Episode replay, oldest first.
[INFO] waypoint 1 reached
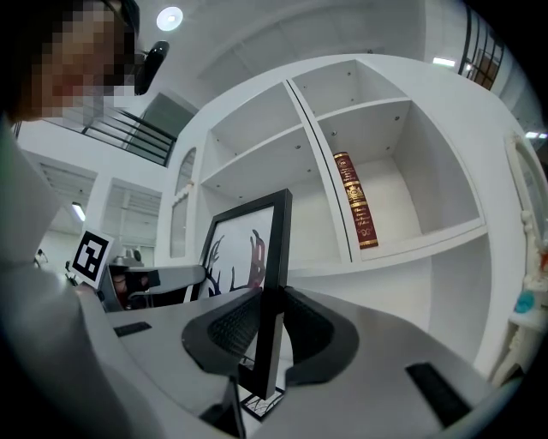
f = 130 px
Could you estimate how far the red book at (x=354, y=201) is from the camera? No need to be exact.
It's 237 millimetres away.
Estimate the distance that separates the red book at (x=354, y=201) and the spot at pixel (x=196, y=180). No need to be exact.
503 millimetres or so.
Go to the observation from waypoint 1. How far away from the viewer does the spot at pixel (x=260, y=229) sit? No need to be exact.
It's roughly 131 millimetres from the lens.
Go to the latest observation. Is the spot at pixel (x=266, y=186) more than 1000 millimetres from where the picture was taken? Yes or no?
No
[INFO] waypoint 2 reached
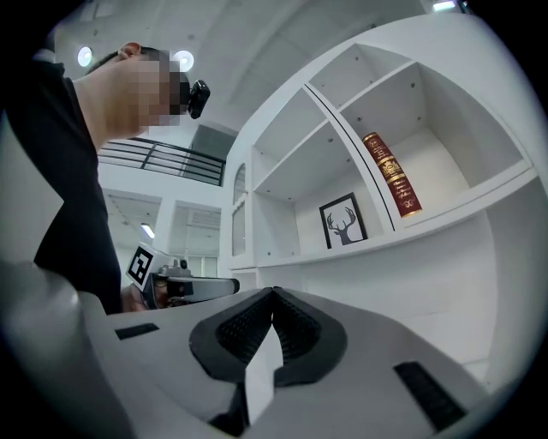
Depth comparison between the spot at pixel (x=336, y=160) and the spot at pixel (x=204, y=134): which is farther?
the spot at pixel (x=204, y=134)
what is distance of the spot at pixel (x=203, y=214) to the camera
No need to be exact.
Roughly 2369 millimetres from the viewpoint.
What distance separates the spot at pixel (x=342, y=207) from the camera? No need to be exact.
Close to 454 millimetres.
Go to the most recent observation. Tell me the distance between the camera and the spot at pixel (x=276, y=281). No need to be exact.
Around 468 millimetres.
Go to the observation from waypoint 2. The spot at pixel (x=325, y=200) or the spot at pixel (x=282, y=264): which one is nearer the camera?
That's the spot at pixel (x=282, y=264).
